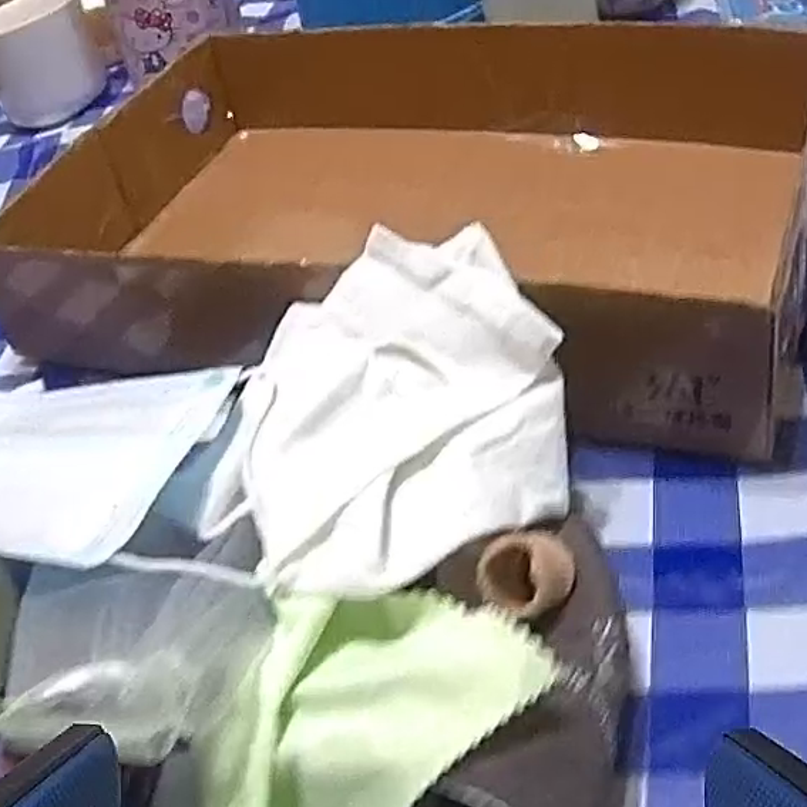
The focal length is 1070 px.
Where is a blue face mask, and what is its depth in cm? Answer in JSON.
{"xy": [19, 456], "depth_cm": 33.6}
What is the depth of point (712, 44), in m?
0.448
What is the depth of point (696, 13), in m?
0.617
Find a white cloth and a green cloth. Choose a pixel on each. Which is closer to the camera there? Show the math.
White cloth: pixel (414, 412), depth: about 30.9 cm
Green cloth: pixel (330, 782), depth: about 23.5 cm
Comparison: 23.5 < 30.9
Closer: green cloth
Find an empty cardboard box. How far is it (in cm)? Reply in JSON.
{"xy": [700, 373], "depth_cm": 32.4}
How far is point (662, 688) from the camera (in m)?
0.292
